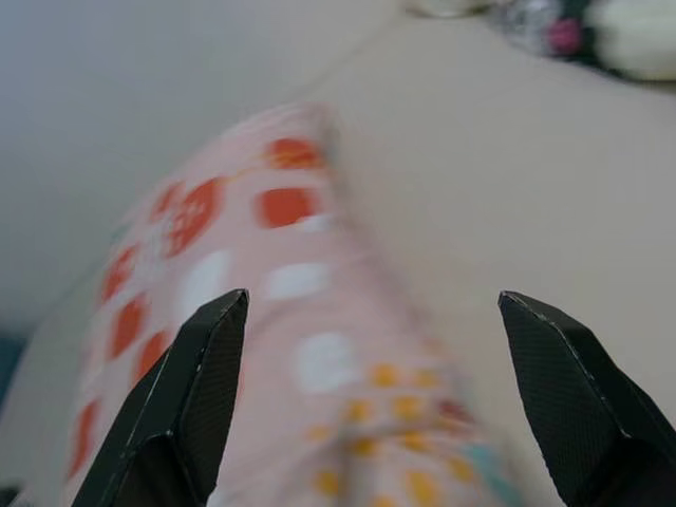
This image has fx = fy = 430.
| Euclidean the pillow at (243, 276)–point (376, 37) (cm) | 75.2 |
| the pillow at (243, 276) depth estimate (cm) | 35.5 |
| Euclidean distance point (401, 392) to point (168, 425) (cm) | 21.3 |
| depth reading for point (148, 87) (cm) | 83.2 |
| point (141, 393) camera distance (cm) | 7.3 |
| sensor-to-point (401, 392) distance (cm) | 26.1 |
| viewer distance to point (421, 424) (cm) | 24.9 |
| measured distance point (421, 424) to point (148, 87) (cm) | 83.0 |
